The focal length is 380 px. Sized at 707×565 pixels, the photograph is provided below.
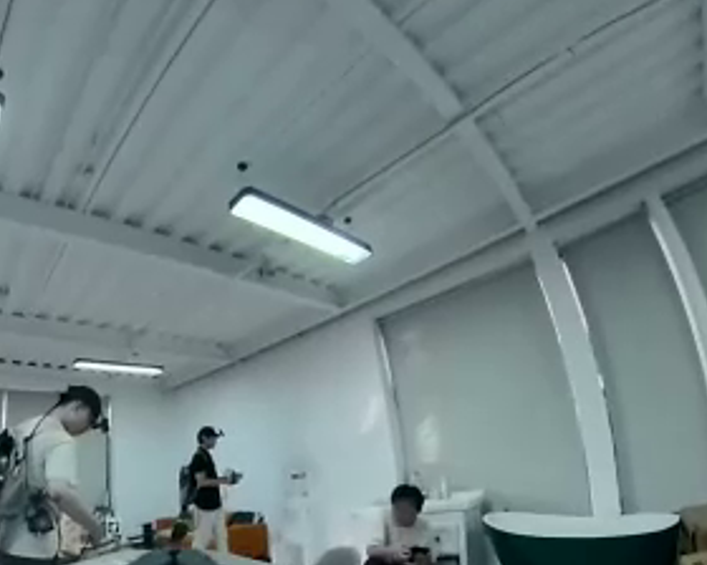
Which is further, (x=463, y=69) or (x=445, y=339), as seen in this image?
(x=445, y=339)

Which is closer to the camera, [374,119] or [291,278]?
[374,119]

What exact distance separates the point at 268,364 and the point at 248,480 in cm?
153.9

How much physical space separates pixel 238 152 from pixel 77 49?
1.05 metres

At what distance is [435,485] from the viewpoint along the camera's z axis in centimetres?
331.4

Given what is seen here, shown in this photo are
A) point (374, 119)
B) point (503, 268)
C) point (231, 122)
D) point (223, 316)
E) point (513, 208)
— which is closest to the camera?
point (231, 122)

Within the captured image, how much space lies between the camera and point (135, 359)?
4.15m

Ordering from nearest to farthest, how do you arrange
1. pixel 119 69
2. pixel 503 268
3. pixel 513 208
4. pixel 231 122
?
1. pixel 119 69
2. pixel 231 122
3. pixel 513 208
4. pixel 503 268

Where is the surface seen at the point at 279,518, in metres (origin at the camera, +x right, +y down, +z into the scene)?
(-0.668, 2.702, 3.916)

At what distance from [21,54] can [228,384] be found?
4.63 m

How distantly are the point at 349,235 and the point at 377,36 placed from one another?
4.348 feet

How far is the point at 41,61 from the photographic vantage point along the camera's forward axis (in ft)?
4.11

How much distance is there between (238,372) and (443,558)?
3.47m

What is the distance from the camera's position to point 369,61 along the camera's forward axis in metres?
1.93

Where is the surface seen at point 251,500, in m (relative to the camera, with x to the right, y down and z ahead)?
(-1.094, 2.717, 4.221)

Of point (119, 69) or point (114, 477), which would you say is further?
point (114, 477)

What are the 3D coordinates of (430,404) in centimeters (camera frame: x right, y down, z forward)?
(74.8, 108.3, 363.8)

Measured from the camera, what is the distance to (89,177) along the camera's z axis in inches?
75.07

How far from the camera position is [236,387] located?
4972mm

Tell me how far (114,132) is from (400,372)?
10.546 ft

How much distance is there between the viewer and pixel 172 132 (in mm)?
1901

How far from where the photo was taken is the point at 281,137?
220.3 cm

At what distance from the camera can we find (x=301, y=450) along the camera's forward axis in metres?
4.08
